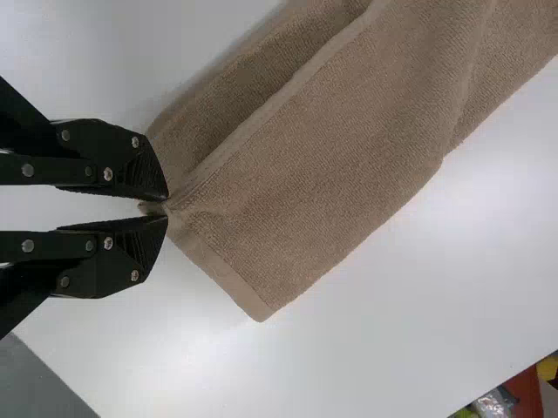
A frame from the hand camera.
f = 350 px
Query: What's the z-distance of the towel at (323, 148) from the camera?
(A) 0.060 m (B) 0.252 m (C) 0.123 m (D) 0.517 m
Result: B
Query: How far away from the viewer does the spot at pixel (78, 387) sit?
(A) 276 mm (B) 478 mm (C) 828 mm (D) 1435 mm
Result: A
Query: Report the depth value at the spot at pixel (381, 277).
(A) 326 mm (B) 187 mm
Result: A
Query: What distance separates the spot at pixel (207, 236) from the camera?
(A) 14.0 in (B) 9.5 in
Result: B
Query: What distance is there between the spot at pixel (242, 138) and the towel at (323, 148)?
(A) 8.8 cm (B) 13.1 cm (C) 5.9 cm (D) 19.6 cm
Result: C
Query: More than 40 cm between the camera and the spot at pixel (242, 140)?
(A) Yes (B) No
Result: B
